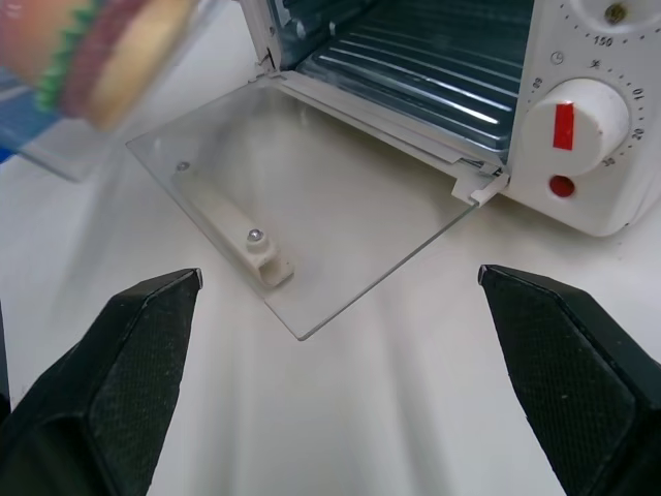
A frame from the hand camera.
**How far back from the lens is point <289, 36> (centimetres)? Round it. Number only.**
35

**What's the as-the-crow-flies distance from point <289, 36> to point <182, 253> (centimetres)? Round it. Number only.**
21

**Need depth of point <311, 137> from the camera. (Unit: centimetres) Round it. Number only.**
34

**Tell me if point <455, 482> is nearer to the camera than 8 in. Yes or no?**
Yes.

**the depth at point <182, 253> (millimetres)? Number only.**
283

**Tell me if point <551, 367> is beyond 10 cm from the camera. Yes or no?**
No.

